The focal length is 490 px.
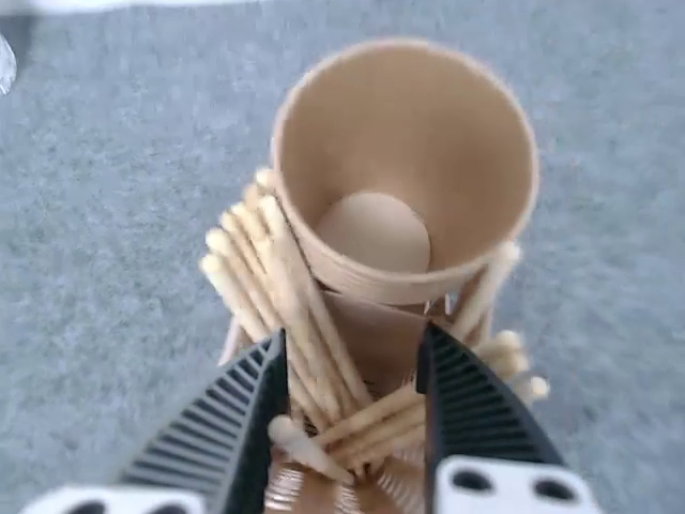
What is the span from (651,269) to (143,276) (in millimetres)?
273

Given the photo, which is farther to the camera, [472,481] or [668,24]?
[668,24]

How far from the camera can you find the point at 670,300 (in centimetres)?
25.0

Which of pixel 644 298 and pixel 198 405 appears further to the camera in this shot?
pixel 644 298

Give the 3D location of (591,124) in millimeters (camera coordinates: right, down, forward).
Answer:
(150, -72, 281)

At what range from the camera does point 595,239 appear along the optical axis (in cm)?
26.5

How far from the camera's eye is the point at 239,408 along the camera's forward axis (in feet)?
0.309

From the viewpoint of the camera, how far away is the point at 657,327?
248 mm

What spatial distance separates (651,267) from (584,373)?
67 millimetres

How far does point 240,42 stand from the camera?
0.334 metres

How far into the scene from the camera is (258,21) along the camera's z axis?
0.340 metres

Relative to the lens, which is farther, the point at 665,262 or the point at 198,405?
the point at 665,262

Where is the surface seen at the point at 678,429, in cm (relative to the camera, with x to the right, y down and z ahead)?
(16.8, 8.6, 23.4)

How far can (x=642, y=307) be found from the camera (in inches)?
9.91

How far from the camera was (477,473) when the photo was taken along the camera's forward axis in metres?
0.074

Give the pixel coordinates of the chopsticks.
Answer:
(273, 278)

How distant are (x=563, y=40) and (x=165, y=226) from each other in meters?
0.264

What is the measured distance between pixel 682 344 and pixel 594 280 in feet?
0.165
